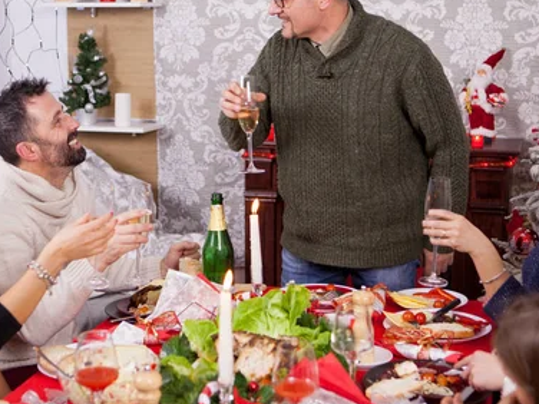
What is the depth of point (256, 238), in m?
2.303
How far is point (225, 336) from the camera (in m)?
1.582
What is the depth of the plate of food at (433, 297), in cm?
241.0
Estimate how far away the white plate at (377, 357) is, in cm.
203.5
